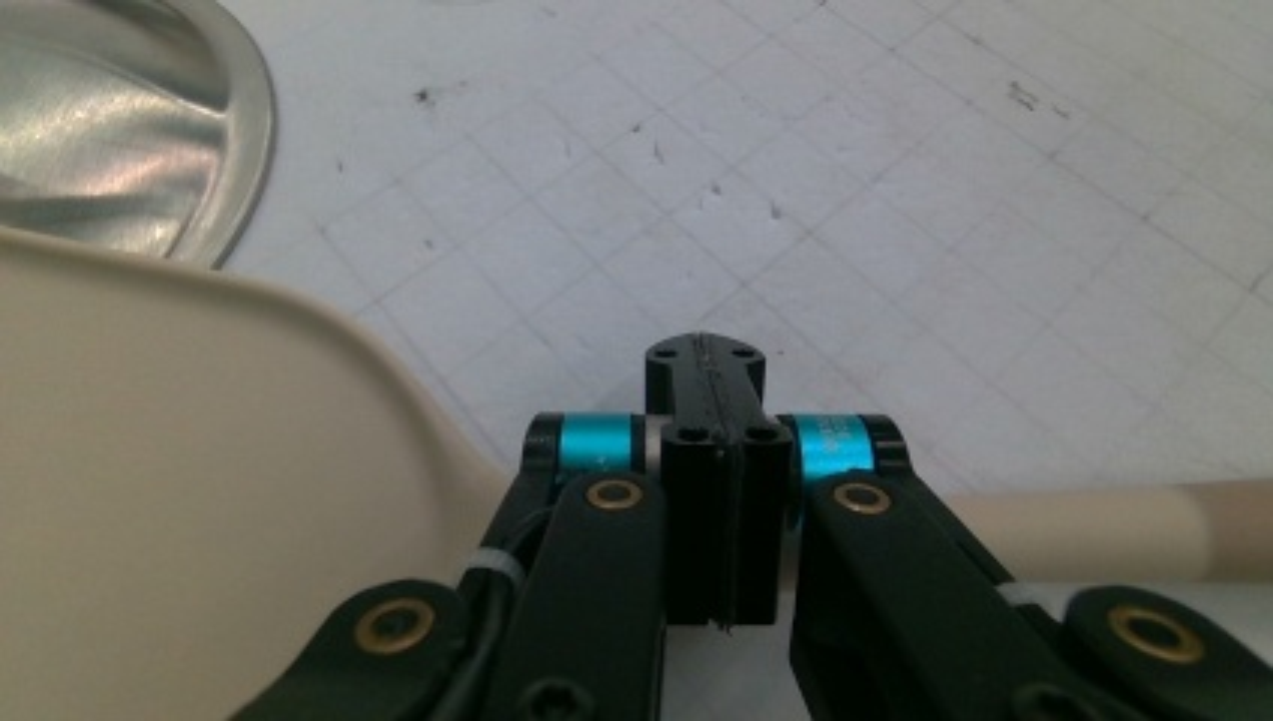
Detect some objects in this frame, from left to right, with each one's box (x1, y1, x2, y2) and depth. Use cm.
- silver metal bowl: [0, 0, 273, 267]; 14.4 cm
- beige pan: [0, 231, 1273, 718]; 11.7 cm

